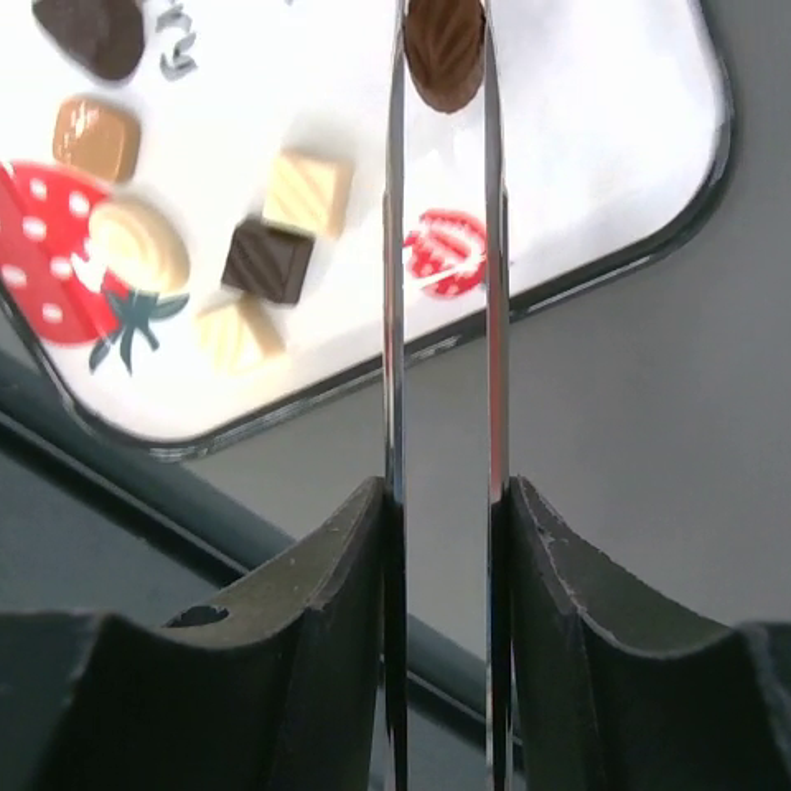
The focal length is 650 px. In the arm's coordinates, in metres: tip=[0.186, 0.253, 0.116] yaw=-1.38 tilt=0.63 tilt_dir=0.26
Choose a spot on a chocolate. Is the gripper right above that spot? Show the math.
Chocolate: at (96, 33)
Where the gripper would land: (465, 387)
Error right in the image ≈ -0.122 m
Error up in the image ≈ 0.120 m
Image right, in the arm's axes = (cos(yaw), sin(yaw)) = (cos(-1.38), sin(-1.38)) = (0.190, -0.982)
Image up, in the arm's axes = (-sin(yaw), cos(yaw)) = (0.982, 0.190)
Move = error right × image right + error up × image up = -0.122 × (0.190, -0.982) + 0.120 × (0.982, 0.190) = (0.095, 0.143) m
New position = tip + move = (0.186, 0.253) + (0.095, 0.143) = (0.281, 0.396) m
Length of the move = √(0.095² + 0.143²) = 0.172 m
Lined up (within 0.02 m)? 0.172 ≥ 0.02, so no
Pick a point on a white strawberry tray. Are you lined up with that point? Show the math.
White strawberry tray: at (613, 83)
Where the gripper would land: (465, 387)
Error right in the image ≈ 0.048 m
Error up in the image ≈ 0.107 m
Image right, in the arm's axes = (cos(yaw), sin(yaw)) = (cos(-1.38), sin(-1.38)) = (0.190, -0.982)
Image up, in the arm's axes = (-sin(yaw), cos(yaw)) = (0.982, 0.190)
Move = error right × image right + error up × image up = 0.048 × (0.190, -0.982) + 0.107 × (0.982, 0.190) = (0.114, -0.027) m
New position = tip + move = (0.186, 0.253) + (0.114, -0.027) = (0.300, 0.226) m
Length of the move = √(0.114² + (-0.027)²) = 0.117 m
Lined up (within 0.02 m)? 0.117 ≥ 0.02, so no
